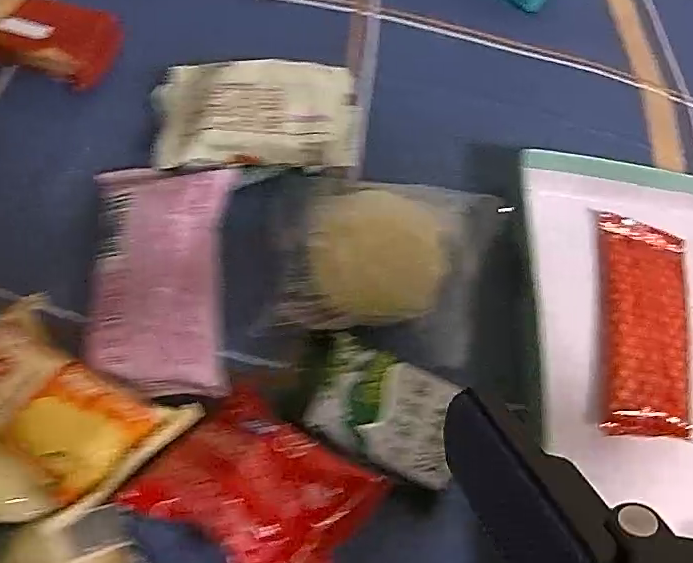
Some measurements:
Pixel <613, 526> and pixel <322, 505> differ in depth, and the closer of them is pixel <613, 526>.
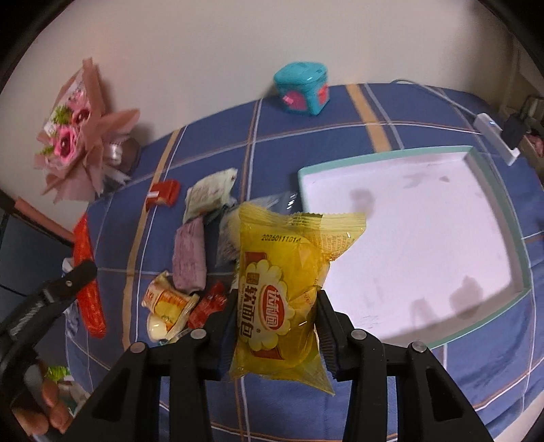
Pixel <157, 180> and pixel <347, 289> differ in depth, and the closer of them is pixel <347, 289>.
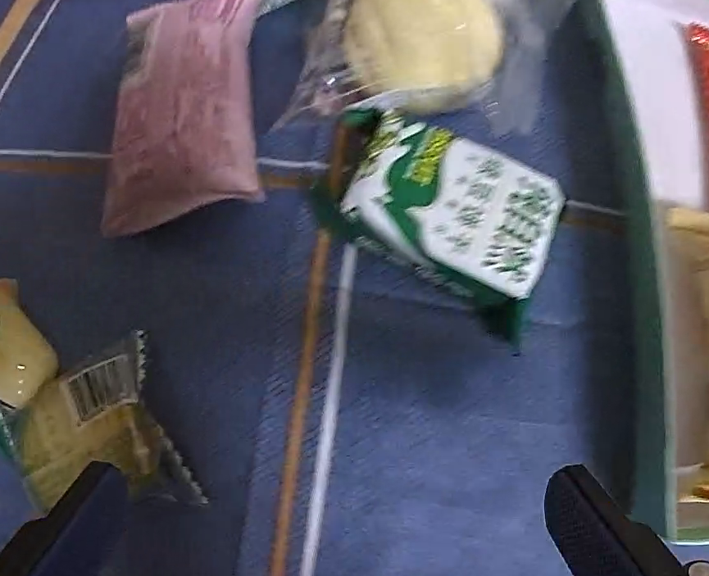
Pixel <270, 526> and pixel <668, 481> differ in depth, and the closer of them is pixel <668, 481>.
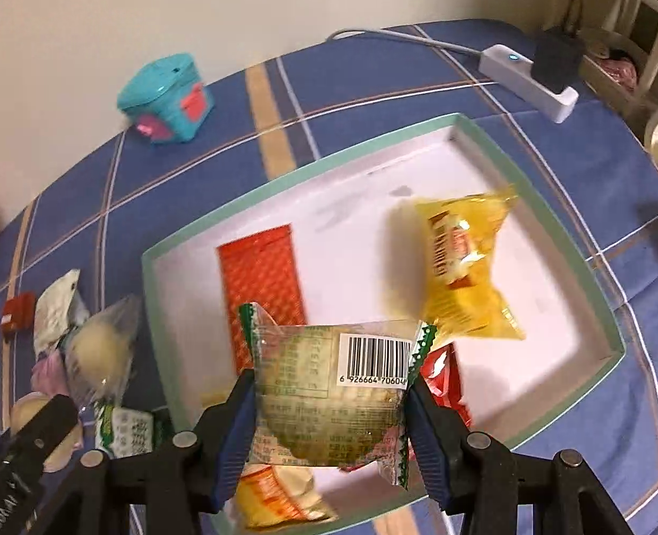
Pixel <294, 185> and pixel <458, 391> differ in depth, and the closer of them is pixel <458, 391>.
